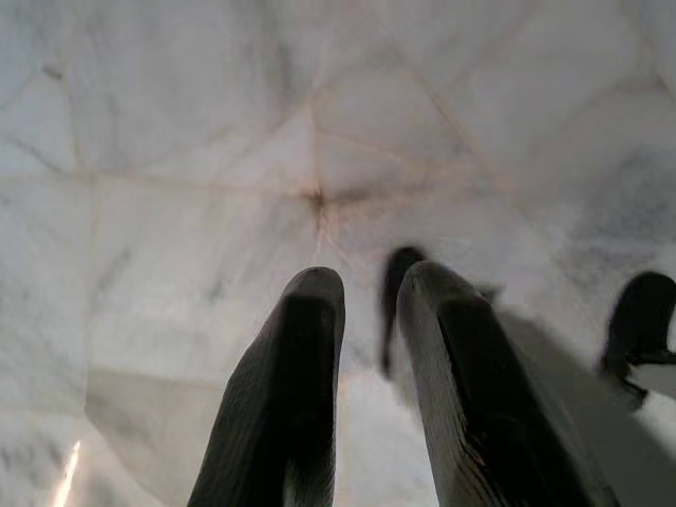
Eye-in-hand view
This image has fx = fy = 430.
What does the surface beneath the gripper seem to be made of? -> Polished stone, likely marble
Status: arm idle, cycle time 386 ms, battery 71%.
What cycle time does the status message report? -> 386 ms
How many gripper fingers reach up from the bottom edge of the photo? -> Two
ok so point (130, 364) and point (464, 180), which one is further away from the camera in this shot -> point (130, 364)
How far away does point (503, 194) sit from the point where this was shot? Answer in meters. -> 0.616 meters
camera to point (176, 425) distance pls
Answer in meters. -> 0.726 meters
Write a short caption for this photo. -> Dark gripper over a veined pale surface
